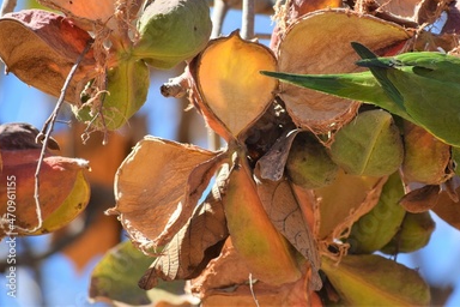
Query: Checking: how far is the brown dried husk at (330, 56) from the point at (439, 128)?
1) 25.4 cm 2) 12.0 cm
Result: 2) 12.0 cm
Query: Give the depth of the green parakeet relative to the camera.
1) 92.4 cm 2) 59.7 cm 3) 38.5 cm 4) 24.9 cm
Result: 1) 92.4 cm
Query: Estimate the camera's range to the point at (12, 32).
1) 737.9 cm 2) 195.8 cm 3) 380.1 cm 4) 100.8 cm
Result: 4) 100.8 cm
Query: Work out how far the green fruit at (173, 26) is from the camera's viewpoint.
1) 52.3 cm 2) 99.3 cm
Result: 2) 99.3 cm
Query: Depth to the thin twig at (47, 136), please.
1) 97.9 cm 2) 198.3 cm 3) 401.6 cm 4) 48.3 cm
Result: 1) 97.9 cm
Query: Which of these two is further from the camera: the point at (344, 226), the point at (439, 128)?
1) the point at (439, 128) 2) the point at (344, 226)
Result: 2) the point at (344, 226)
